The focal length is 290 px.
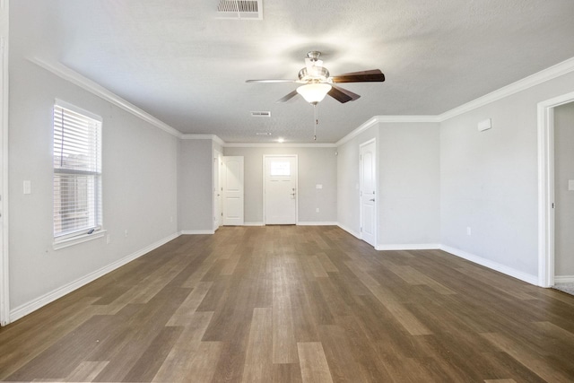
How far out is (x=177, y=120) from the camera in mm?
5410

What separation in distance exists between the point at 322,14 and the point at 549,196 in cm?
326

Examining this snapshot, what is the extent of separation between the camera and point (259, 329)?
2.33m

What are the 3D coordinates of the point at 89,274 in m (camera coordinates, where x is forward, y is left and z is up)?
(3.49, 2.40, -1.00)

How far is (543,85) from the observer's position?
3244 millimetres

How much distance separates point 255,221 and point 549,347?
23.0ft

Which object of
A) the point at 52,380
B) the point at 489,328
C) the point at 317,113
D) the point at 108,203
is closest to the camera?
the point at 52,380

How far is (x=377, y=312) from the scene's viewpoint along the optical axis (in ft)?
8.64

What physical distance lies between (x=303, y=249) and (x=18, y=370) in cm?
397

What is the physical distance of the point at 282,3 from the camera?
198 cm

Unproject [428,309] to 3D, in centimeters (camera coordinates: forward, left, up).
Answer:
(271, -133, -111)

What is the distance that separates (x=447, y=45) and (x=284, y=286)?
2912 mm

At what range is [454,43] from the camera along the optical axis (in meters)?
2.52

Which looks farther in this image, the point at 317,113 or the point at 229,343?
the point at 317,113

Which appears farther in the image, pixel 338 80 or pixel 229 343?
pixel 338 80

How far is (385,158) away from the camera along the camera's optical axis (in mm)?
5230

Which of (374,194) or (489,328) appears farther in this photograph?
(374,194)

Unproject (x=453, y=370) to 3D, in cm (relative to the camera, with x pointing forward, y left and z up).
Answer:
(179, -104, -112)

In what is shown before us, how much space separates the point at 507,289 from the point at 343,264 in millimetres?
1948

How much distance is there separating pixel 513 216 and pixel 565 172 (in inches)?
28.6

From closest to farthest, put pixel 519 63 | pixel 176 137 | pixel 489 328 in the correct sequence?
1. pixel 489 328
2. pixel 519 63
3. pixel 176 137

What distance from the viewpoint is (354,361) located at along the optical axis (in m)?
1.90

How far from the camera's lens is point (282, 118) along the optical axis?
5266 millimetres
